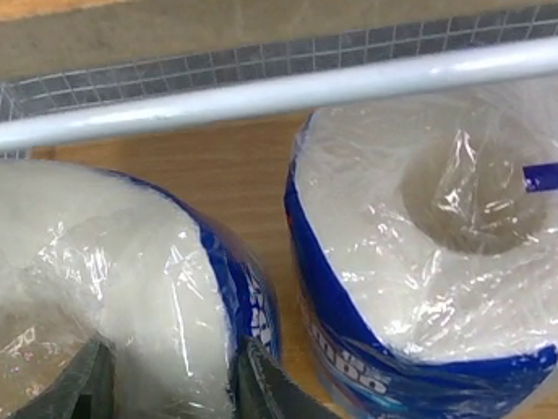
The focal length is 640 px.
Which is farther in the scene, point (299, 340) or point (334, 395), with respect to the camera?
point (299, 340)

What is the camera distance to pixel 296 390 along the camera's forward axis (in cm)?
10.8

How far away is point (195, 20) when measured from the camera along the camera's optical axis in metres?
0.064

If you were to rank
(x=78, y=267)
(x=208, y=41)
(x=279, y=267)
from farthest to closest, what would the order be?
(x=279, y=267)
(x=78, y=267)
(x=208, y=41)

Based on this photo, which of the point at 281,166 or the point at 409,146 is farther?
the point at 281,166

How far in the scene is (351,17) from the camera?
0.065 metres

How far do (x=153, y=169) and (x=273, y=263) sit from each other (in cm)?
8.7

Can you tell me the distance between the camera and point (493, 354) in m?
0.169

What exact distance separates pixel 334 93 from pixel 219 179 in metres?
0.268

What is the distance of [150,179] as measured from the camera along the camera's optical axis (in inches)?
13.28

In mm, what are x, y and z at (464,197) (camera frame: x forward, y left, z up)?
(192, -53, 3)

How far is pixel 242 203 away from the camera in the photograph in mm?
326

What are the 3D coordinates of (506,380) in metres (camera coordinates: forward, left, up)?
(0.174, -0.060, -0.046)

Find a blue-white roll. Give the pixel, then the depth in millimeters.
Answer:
[59, 247], 135 millimeters

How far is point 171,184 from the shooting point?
1.097 feet

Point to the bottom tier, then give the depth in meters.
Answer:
[237,182], 0.332 meters

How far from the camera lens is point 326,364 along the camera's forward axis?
0.763 ft

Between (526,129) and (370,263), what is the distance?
0.062m

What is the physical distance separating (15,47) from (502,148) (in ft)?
0.530
